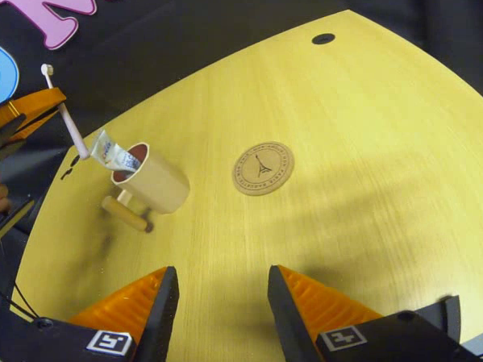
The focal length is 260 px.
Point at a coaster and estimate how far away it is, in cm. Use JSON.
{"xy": [263, 168], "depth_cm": 33.3}
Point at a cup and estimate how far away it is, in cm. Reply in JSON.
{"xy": [151, 182], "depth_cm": 33.2}
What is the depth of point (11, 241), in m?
0.94
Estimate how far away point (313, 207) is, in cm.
25.3
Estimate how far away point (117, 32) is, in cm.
55.4
